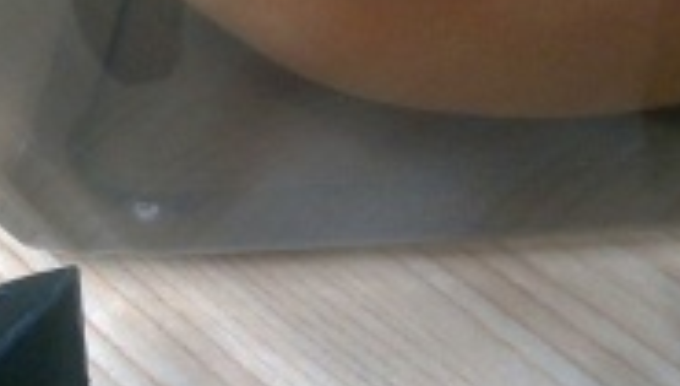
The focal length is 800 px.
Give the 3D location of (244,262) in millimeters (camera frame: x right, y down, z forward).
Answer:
(-15, 11, 128)

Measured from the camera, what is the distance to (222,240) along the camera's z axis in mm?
131

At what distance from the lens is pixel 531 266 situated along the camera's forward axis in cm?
11.9

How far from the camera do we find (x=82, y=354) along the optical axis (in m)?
0.089

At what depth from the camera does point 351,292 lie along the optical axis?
0.122 meters

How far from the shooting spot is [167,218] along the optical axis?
0.442 feet

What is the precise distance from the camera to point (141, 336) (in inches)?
4.83

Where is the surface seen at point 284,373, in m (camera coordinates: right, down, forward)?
(-0.008, 0.026, 0.115)

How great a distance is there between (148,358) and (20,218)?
1.30 inches

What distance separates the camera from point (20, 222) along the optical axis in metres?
0.131

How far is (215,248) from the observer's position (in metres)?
0.130

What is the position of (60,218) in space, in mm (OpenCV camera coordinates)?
(-46, 4, 131)

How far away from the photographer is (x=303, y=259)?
12.7 centimetres
